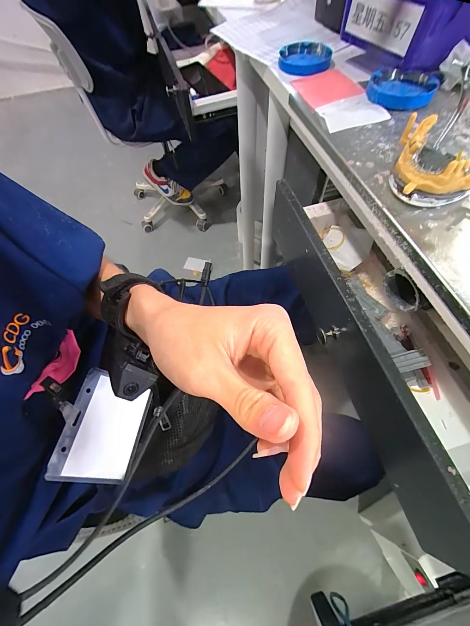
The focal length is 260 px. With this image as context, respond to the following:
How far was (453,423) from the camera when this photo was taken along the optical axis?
1.034 feet

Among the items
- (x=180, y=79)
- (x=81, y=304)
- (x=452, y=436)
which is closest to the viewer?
(x=81, y=304)

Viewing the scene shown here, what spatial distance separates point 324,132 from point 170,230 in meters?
1.263

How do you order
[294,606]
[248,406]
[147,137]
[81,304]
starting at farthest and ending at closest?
[147,137] > [294,606] > [81,304] > [248,406]

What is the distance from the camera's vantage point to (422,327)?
0.345m

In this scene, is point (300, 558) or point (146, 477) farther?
point (300, 558)

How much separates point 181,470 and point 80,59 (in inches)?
43.66

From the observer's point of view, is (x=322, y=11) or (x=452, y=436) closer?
(x=452, y=436)

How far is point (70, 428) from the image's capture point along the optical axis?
249 millimetres

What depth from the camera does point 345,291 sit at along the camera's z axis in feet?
1.012

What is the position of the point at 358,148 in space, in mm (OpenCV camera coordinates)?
(140, -187, 293)

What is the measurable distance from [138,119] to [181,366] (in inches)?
50.32

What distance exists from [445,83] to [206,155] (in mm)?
930

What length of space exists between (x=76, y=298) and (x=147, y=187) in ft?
4.887

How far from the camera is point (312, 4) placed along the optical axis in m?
0.506

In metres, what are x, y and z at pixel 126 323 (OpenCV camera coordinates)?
(-0.085, 0.008, 0.201)

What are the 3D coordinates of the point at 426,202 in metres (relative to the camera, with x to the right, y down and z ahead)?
(0.175, -0.102, 0.236)

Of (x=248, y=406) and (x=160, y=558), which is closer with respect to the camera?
(x=248, y=406)

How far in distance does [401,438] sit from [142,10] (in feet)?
4.563

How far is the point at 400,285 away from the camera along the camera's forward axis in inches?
10.71

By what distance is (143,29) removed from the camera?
0.857m

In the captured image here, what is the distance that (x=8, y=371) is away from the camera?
0.194 metres

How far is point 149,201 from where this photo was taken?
63.23 inches
